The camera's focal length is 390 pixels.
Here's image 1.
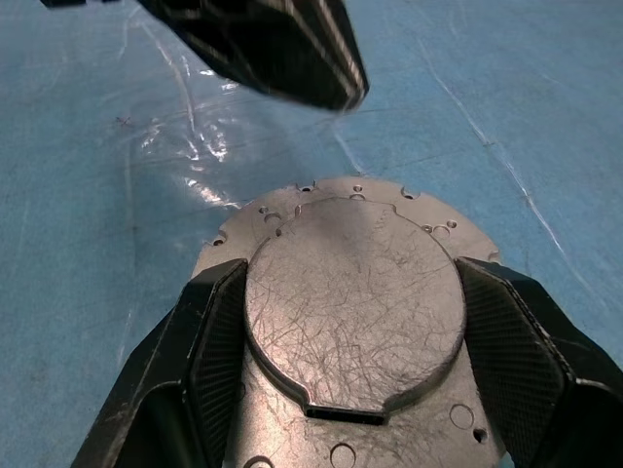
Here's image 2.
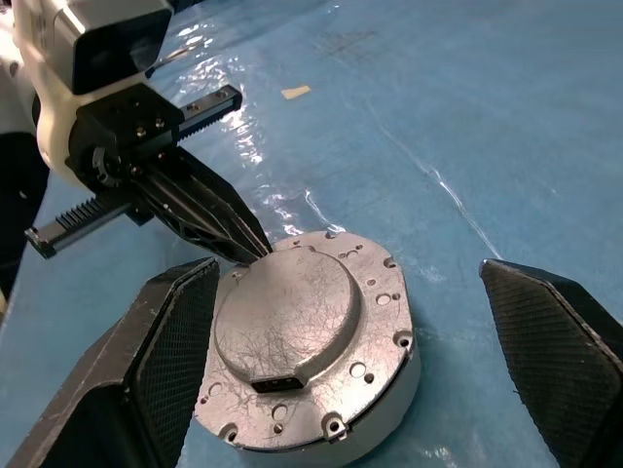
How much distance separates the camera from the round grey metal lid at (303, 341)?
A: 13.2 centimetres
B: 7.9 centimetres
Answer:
A
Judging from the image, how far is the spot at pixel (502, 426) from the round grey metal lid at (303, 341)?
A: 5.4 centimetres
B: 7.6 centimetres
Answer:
B
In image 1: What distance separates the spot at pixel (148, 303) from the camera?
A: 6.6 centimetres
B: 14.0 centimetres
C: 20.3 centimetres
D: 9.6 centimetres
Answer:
B
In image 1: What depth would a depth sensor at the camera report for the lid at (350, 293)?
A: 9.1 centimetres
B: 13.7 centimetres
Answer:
A
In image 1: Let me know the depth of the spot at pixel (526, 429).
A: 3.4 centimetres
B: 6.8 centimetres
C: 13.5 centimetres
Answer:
B
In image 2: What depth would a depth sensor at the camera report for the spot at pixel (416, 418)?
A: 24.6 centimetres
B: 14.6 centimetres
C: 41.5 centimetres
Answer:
B
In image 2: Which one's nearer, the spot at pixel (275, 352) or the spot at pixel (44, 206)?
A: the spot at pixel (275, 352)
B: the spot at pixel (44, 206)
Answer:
A
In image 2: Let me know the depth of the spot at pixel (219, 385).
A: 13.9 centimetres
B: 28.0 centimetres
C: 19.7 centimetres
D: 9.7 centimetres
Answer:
A
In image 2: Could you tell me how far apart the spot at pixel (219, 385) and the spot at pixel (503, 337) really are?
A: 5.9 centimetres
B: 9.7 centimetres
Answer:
B
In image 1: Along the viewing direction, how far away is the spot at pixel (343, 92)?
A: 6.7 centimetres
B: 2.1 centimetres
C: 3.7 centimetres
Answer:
A
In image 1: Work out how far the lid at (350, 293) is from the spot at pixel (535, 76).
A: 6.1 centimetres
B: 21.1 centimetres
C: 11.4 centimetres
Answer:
B
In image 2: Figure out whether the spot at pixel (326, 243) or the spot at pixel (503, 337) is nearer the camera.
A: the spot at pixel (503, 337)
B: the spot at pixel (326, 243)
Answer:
A
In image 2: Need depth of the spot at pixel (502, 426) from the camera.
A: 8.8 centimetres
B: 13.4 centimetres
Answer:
B
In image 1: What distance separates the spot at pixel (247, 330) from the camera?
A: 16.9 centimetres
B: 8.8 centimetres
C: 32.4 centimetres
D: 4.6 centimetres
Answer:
B
